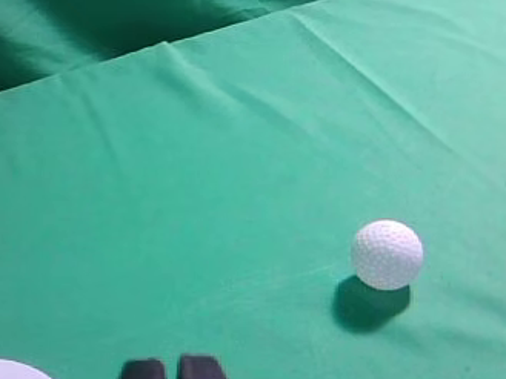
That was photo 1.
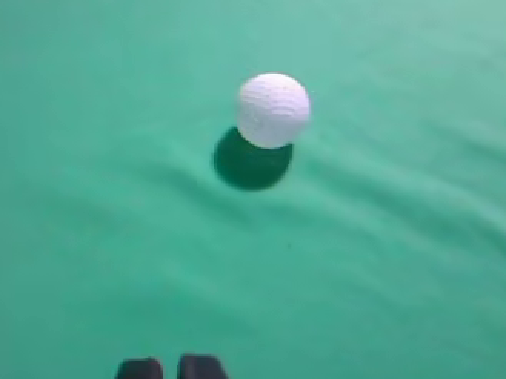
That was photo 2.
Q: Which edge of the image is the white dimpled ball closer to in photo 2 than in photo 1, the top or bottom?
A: top
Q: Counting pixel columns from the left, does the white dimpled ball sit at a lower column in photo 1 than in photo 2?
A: no
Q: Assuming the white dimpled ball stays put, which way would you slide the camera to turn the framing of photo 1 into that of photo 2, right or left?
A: right
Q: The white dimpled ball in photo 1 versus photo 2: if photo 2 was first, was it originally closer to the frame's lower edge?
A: no
